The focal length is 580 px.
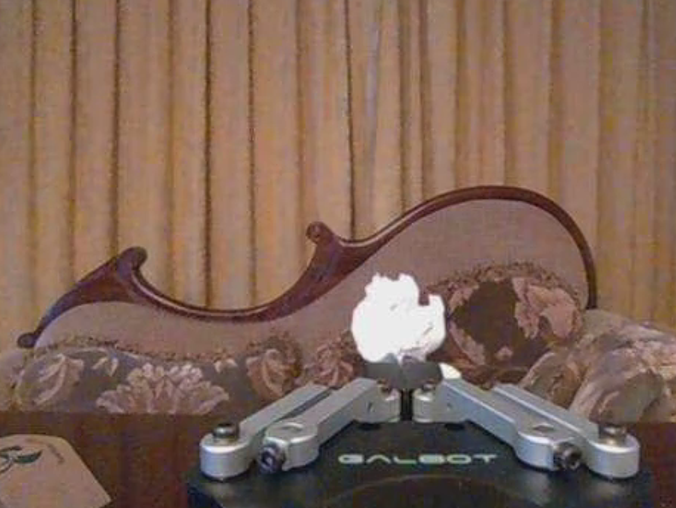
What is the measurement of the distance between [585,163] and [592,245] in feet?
1.037

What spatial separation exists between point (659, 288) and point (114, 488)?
2.235 metres

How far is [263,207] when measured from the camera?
2235 millimetres

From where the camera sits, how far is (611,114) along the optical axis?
2.119 metres

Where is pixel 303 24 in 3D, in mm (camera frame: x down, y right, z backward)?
(-868, -130, -2165)

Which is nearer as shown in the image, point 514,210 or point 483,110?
point 514,210

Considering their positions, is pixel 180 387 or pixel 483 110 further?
pixel 483 110

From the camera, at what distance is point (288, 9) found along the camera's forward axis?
2.167 meters

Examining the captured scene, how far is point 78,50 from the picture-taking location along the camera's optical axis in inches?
88.43

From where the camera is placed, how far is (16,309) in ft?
7.673

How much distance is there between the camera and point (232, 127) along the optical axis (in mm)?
2213

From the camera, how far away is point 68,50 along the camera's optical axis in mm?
2245

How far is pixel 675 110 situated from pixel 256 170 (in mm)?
1609

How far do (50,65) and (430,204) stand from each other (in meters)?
1.598

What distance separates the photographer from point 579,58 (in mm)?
2117

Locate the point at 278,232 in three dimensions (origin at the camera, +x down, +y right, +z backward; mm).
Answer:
(-83, -227, -2238)

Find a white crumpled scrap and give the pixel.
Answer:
(397,316)

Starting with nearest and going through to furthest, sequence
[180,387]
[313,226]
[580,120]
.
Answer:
[180,387], [313,226], [580,120]
